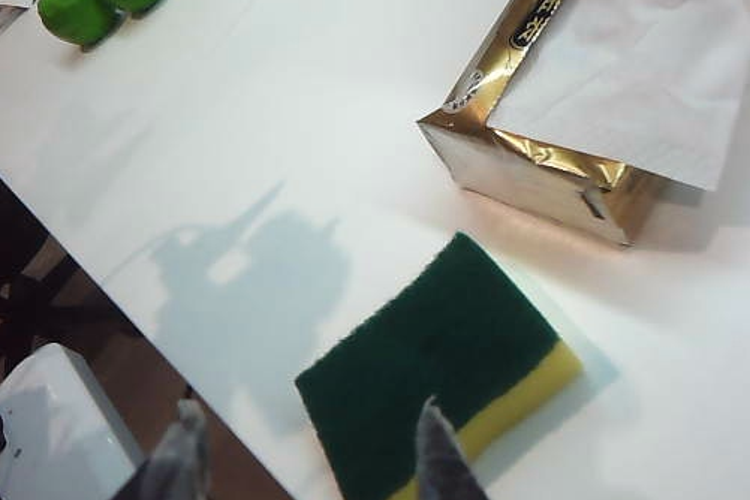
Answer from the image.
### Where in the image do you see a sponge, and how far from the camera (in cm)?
[431, 388], 26.4cm

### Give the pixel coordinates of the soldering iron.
I can't tell, because I don't see any soldering iron.

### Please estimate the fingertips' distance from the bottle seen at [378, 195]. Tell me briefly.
No bottle in view, so I can't say.

